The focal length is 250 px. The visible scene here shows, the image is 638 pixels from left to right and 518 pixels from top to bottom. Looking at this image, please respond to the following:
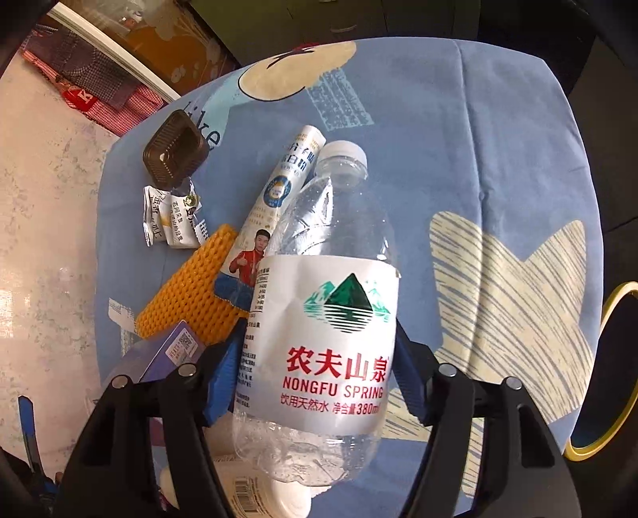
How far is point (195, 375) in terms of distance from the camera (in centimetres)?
7.1

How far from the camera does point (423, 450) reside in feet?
0.36

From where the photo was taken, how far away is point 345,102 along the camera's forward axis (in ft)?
0.53

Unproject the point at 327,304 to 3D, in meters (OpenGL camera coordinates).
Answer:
(0.004, -0.015, -0.085)

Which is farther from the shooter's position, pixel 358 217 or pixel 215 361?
pixel 358 217

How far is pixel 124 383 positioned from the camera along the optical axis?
2.40 inches

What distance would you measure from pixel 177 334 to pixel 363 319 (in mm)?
124

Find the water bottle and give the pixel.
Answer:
(319,319)

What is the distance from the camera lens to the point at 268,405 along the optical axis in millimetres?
75

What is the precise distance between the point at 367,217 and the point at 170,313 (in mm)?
155

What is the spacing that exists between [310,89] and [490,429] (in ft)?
0.79

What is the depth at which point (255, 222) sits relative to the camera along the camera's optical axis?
14.5cm

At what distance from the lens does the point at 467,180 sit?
0.423ft

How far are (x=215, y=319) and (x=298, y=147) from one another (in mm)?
126

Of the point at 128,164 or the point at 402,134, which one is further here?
the point at 128,164

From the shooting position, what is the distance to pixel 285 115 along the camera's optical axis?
0.18 metres

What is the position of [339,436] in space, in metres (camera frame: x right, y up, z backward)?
(0.008, -0.061, -0.068)

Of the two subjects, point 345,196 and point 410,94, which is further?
point 410,94
